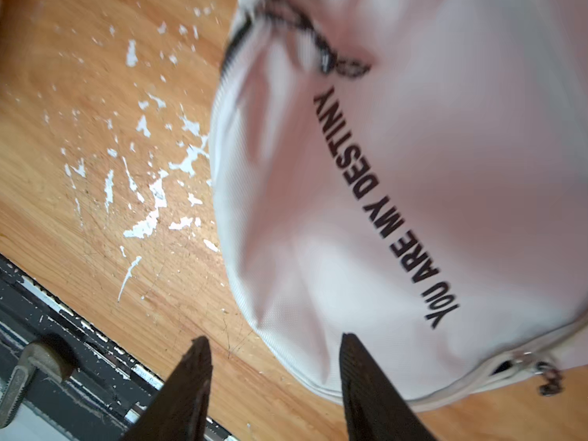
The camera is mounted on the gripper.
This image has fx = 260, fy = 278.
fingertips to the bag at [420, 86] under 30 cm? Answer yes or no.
yes

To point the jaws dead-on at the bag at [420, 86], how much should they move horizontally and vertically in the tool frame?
right 9.8 cm and up 7.0 cm

